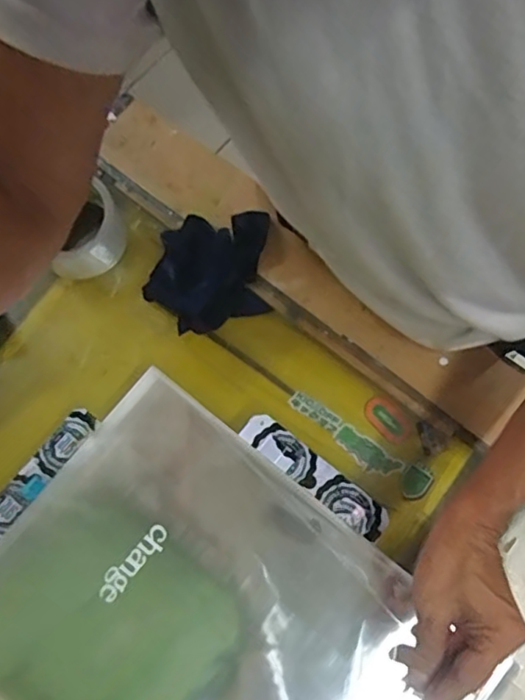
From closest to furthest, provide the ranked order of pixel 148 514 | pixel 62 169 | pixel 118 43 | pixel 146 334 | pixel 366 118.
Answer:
pixel 366 118 < pixel 118 43 < pixel 62 169 < pixel 148 514 < pixel 146 334

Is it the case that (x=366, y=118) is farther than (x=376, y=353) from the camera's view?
No

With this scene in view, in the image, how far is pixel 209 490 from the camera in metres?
0.537

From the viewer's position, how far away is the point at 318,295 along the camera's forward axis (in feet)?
1.864

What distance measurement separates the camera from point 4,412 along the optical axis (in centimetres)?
60.9

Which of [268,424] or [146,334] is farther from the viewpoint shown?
[146,334]

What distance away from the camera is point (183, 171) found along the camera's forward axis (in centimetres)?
62.3

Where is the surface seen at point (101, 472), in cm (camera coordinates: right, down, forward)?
(-14.5, 11.4, 53.4)

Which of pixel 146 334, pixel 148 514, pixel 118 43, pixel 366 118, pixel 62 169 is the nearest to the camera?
pixel 366 118

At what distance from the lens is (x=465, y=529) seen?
0.380m

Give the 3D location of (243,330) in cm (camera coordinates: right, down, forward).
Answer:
(-1.7, -1.7, 61.3)

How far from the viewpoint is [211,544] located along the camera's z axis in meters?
0.519

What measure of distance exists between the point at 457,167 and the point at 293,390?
0.379 metres

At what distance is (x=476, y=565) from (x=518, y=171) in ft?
0.855

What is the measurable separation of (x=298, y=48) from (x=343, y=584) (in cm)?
41.7

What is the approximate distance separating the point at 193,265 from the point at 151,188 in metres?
0.108

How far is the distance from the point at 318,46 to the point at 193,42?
0.082m

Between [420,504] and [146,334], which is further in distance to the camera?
[146,334]

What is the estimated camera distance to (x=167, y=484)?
21.12 inches

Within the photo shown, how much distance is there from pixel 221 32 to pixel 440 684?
40.1 centimetres

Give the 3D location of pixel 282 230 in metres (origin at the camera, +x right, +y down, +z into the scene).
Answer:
(0.022, -0.113, 0.575)

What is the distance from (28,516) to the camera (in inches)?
20.97

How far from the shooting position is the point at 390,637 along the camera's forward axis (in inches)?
19.67
